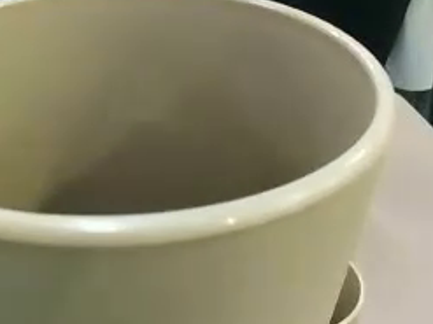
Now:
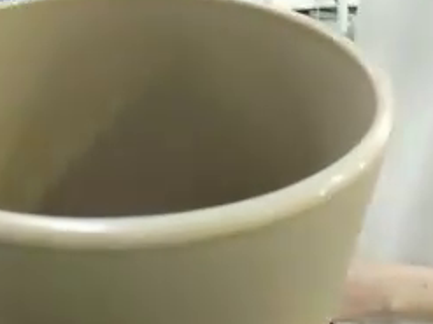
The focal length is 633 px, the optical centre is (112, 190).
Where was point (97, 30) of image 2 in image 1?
moved
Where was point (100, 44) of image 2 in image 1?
moved
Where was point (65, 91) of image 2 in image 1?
moved
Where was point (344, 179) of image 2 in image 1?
on the gripper
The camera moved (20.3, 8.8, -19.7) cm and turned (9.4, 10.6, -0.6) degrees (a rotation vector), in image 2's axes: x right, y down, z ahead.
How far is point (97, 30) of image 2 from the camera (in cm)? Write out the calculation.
In image 1: it moved, so can't triangulate
Depth ≈ 12.0 cm
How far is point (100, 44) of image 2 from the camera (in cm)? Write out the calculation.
In image 1: it moved, so can't triangulate
Depth ≈ 12.1 cm
